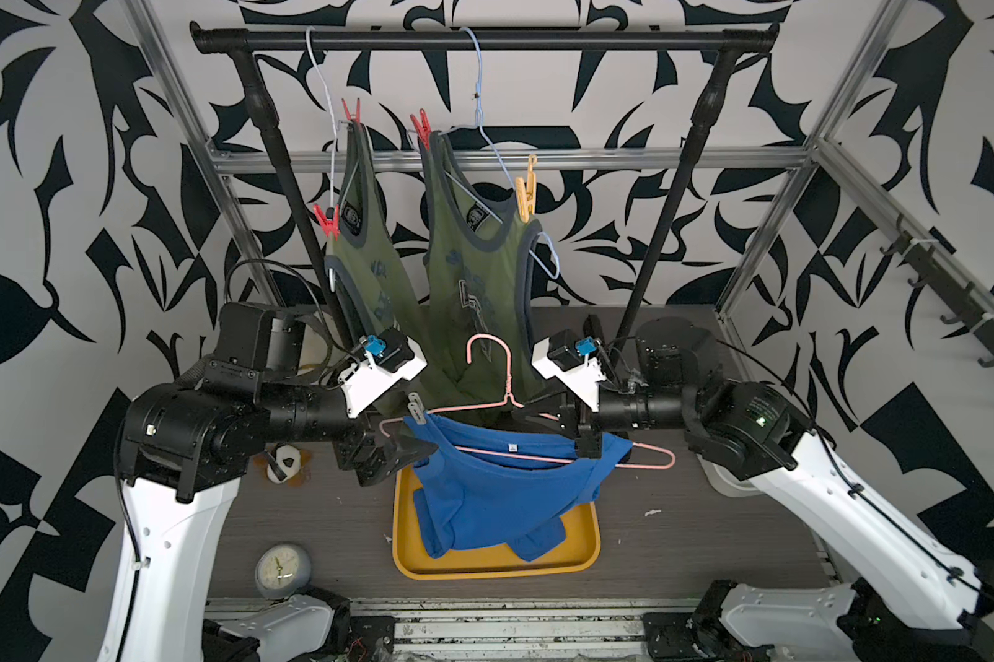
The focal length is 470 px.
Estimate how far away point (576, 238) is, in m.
1.108
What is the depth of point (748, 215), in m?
1.060
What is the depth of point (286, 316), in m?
0.409
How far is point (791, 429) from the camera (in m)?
0.431
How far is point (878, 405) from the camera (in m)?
0.790
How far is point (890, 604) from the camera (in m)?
0.421
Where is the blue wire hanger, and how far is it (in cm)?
(545, 251), 115.8 cm
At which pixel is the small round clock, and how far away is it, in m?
(282, 571), 0.787 m
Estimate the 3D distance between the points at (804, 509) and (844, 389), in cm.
59.0
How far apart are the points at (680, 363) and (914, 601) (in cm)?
27.2
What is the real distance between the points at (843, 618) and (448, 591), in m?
0.557
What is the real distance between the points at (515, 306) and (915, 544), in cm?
50.7
